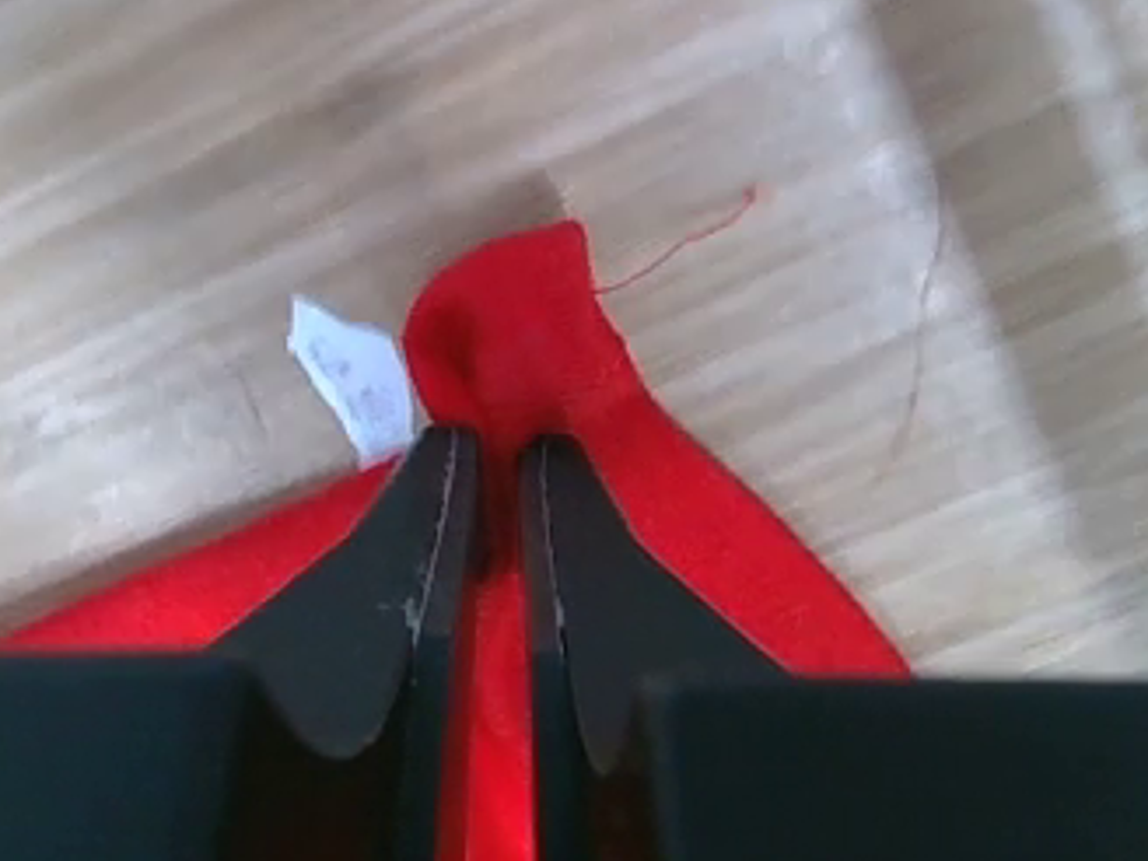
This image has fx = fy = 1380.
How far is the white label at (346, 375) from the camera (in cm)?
15.2
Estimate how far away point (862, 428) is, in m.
0.151
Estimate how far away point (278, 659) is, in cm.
8.3
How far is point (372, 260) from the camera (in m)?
0.144
